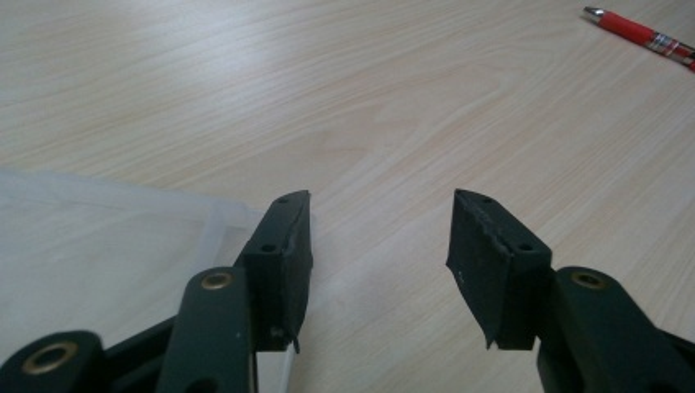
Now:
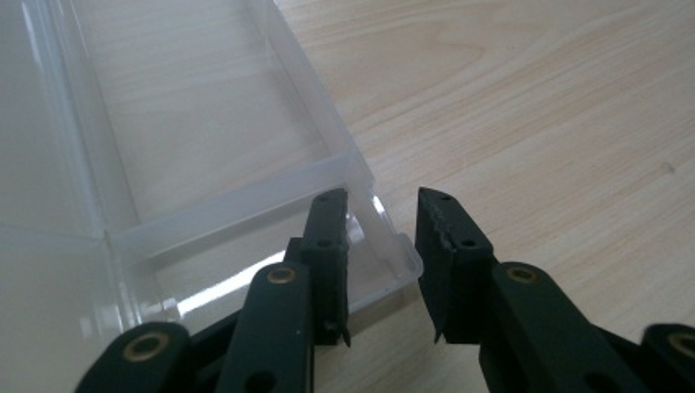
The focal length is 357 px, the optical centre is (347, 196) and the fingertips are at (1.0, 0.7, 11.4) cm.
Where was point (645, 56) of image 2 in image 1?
[506, 132]
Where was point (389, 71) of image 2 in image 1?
[281, 184]
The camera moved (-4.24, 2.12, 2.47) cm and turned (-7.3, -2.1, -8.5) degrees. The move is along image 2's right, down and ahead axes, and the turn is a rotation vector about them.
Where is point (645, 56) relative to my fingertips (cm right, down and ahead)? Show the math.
Same point in image 1: (506, 132)
Lens distortion: small
Corrected for the turn = (506, 132) rotated by (7.3, 2.1, 8.5) degrees = (538, 109)
Shift in x = 538 - 645 = -107 px
Pixels from centre = 538 - 347 = 191 px
Depth = (focal length × move right - pixels from centre × move ahead) / shift = (357 × (-4.24) - 191 × 2.47) / (-107) = (-1513.68 - 471.77) / (-107) = -1985.45 / (-107) = 18.6 cm
Right of the camera ≈ 15.7 cm
Down from the camera ≈ -7.4 cm
Offset = (right, down, depth) - fingertips = (15.7, -7.4, 18.6) - (1.0, 0.7, 11.4) = (14.7, -8.1, 7.2) cm
Is that point where the fingertips would close? no
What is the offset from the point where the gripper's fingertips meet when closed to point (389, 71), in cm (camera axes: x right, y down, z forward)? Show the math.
Same point in image 1: (281, 184)
Lens distortion: small
Corrected for the turn = (281, 184) rotated by (7.3, 2.1, 8.5) degrees = (299, 130)
Shift in x = 299 - 389 = -90 px
Pixels from centre = 299 - 347 = -48 px
Depth = (focal length × move right - pixels from centre × move ahead) / shift = (357 × (-4.24) - (-48) × 2.47) / (-90) = (-1513.68 - (-118.56)) / (-90) = -1395.12 / (-90) = 15.5 cm
Right of the camera = (x - centre x) × depth / focal length = (389 - 347) × 15.5 / 357 = 1.8 cm
Down from the camera = (y - centre y) × depth / focal length = (71 - 196) × 15.5 / 357 = -5.4 cm
Offset = (right, down, depth) - fingertips = (1.8, -5.4, 15.5) - (1.0, 0.7, 11.4) = (0.8, -6.1, 4.1) cm
Is that point where the fingertips would close? no
